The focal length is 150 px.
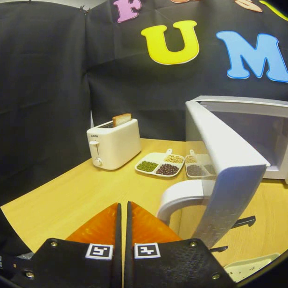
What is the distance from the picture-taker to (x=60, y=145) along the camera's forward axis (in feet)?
2.52

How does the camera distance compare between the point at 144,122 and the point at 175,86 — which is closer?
the point at 175,86

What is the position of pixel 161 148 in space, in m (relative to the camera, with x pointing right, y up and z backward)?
(0.083, -0.022, -0.706)

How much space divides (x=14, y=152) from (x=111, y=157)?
50.6 cm

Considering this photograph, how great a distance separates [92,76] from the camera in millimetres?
852

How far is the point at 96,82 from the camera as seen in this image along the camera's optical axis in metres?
0.86

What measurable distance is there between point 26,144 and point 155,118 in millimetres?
691

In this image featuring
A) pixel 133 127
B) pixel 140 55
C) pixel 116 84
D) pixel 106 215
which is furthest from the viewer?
pixel 116 84

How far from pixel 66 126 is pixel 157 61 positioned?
2.138 feet

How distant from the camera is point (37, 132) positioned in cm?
63.7

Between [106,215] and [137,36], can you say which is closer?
[106,215]

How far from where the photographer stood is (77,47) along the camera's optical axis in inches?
28.37

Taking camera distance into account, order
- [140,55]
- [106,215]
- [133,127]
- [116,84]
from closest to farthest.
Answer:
[106,215] → [133,127] → [140,55] → [116,84]

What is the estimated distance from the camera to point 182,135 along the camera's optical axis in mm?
777

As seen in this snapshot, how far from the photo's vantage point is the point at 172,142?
75.9 cm

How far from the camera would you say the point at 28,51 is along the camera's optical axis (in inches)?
18.45

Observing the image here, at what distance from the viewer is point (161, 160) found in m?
0.56

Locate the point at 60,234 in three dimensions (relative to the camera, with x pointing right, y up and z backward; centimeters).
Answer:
(-18.1, -23.6, -24.7)

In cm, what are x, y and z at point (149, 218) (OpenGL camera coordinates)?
(0.7, -6.9, -11.0)

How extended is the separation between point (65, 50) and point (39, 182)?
0.90 meters

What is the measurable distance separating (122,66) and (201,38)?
475 mm

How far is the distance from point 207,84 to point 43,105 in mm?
827
